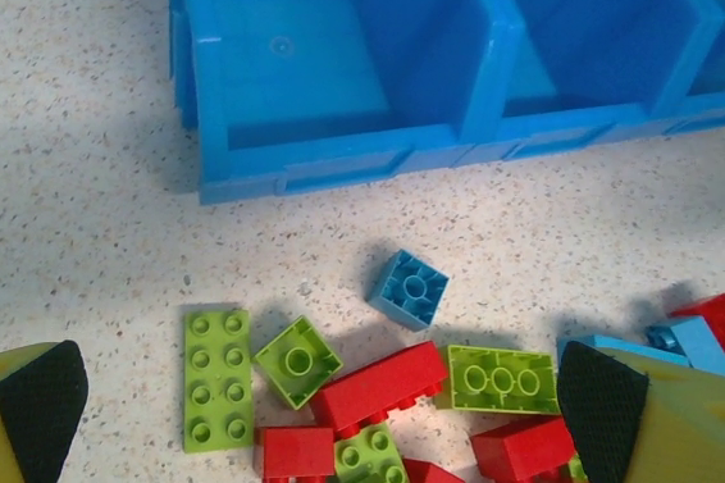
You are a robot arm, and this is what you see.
- Suppose I flip the picture like a mirror. Where does the green brick near column 489, row 379 land relative to the studs-up lime brick near column 217, row 336: right or left?
- left
- A scan reads the image's pixels row by row starting from the top. Which does it reach first, the green brick near column 489, row 379 or the light blue brick near column 407, row 294?
- the light blue brick
- If a pan meant to centre the green brick near column 489, row 379 went the wrong way, which edge of the view would the green brick near column 489, row 379 drift toward, right or left?
- right
- Turning the photo 90 degrees so its right edge becomes the bottom, would the studs-up lime brick near column 217, row 336 be above or below the gripper?
- above
